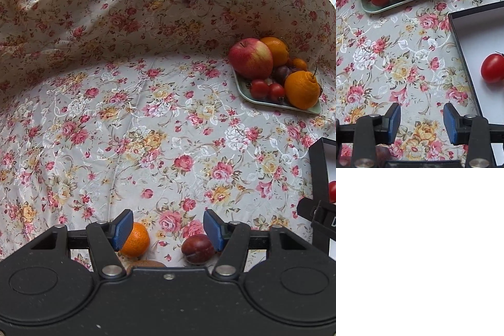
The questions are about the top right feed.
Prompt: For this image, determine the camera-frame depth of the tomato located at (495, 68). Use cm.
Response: approximately 21.4 centimeters

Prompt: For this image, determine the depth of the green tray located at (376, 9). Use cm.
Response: approximately 29.5 centimeters

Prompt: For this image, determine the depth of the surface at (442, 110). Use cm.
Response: approximately 23.9 centimeters

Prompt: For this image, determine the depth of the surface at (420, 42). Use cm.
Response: approximately 26.8 centimeters

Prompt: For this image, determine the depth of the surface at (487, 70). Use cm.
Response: approximately 21.8 centimeters

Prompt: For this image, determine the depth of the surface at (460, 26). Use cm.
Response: approximately 25.0 centimeters

